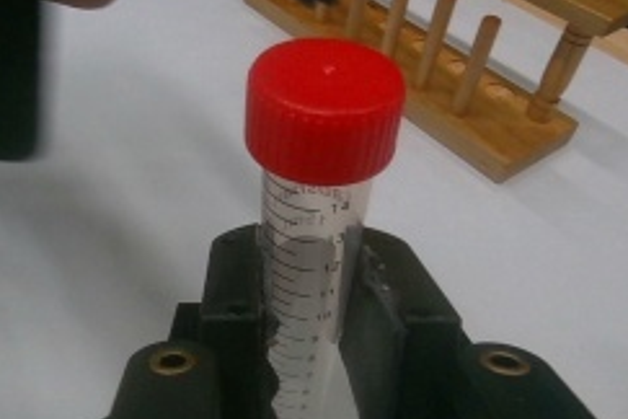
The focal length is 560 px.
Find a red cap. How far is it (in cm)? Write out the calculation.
Pixel: (324, 84)
Edge pixels: (246, 112), (401, 112)
Size in pixels = 401 − 246 = 155 px
Actual size ≈ 1.7 cm
Distance = focal length × actual size / size in pixels = 560 × 1.7 / 155 = 6.1 cm
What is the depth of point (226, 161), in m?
0.306
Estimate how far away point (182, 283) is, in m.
0.251
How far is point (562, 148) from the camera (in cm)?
32.8
